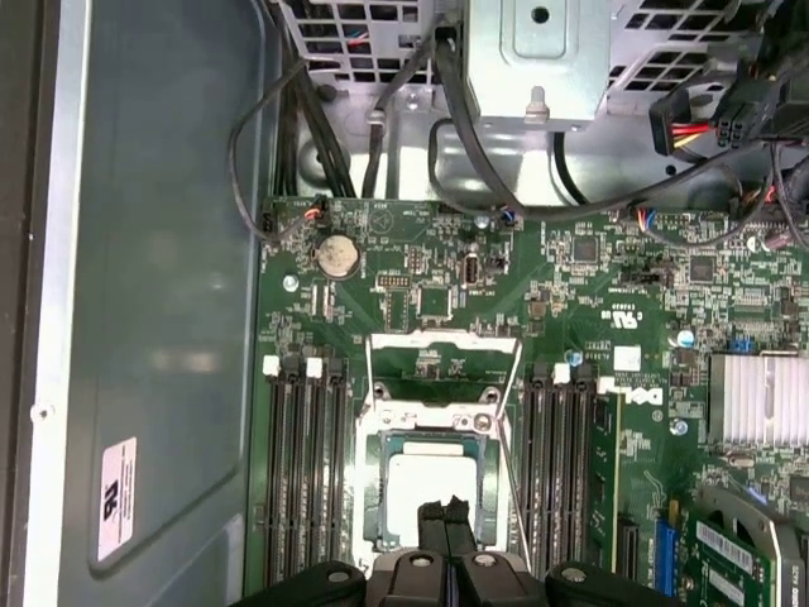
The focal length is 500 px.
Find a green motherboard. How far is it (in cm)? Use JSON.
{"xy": [445, 353], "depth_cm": 24.8}
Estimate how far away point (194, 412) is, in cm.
19.0
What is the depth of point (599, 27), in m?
0.170
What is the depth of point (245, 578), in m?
0.246
